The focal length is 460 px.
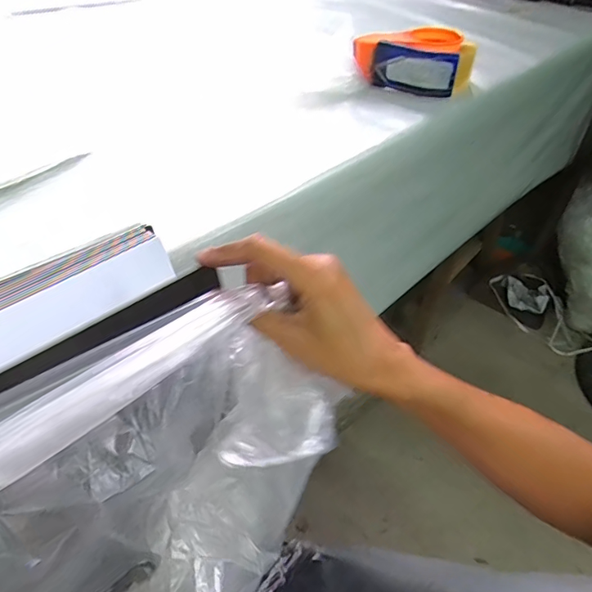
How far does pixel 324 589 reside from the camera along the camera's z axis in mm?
383

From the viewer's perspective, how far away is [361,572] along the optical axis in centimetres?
36.5

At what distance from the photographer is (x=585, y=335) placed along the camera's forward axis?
1.476 meters

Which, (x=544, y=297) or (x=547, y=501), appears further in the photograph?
(x=544, y=297)

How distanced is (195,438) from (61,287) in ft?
0.467

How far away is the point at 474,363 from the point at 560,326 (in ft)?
1.093

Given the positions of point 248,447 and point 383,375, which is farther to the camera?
point 383,375

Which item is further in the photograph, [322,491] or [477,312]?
[477,312]

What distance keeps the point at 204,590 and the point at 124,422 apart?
101mm

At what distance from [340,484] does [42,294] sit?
0.881 meters

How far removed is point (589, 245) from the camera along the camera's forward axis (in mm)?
1403

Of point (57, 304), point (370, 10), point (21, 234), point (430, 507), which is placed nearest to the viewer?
point (57, 304)

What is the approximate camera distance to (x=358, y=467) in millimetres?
1033

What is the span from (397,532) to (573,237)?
40.93 inches

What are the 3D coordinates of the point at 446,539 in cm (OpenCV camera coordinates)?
(31.8, 51.3, 98.0)

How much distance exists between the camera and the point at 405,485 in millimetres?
1003

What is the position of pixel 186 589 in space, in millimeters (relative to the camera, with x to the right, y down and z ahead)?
(-59, 159, 251)

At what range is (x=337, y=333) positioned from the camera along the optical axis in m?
0.270

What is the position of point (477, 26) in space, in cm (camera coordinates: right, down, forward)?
(40.6, -60.1, 103.6)

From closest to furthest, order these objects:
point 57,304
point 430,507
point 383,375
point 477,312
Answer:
point 383,375 < point 57,304 < point 430,507 < point 477,312

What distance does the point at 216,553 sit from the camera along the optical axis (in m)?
0.262

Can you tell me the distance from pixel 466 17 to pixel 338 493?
111.2cm

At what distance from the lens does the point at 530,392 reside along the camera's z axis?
4.485 feet
